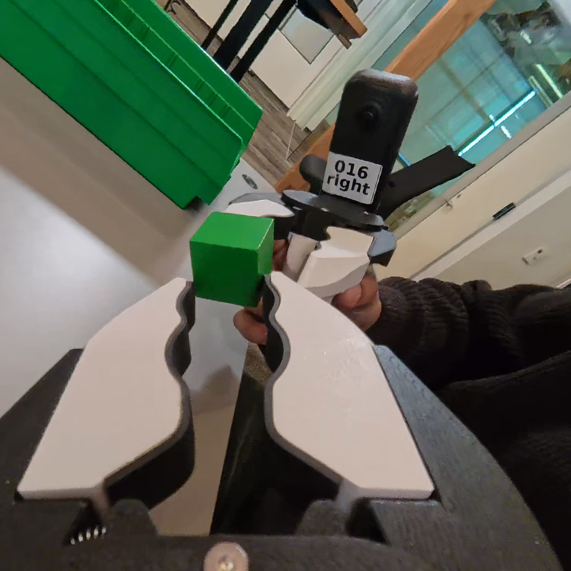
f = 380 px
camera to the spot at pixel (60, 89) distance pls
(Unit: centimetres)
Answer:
about 35.4 centimetres
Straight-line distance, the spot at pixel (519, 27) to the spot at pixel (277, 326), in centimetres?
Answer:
about 619.7 centimetres
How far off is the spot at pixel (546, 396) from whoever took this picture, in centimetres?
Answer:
about 29.6 centimetres
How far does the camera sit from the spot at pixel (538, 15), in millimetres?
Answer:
about 4573 millimetres
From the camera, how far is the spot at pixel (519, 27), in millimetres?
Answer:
about 4925 millimetres
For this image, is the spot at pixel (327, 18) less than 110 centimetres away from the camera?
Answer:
no
